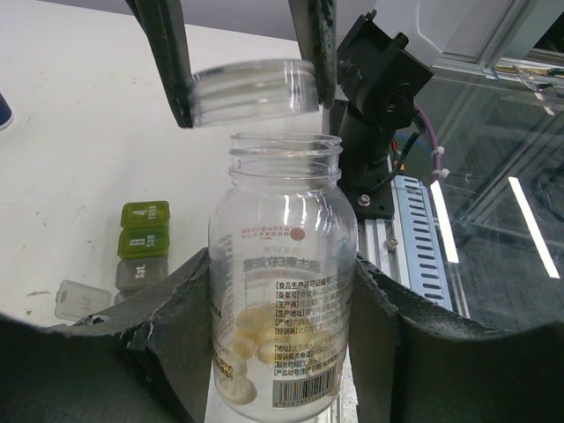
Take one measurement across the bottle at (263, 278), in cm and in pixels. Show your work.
Actual span ≈ 4.6 cm
Opposite edges: (211, 278), (352, 278)
Span in pixels = 352 - 211 = 141 px
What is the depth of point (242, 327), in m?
0.105
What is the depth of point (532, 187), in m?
0.436
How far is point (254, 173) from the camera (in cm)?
9.7
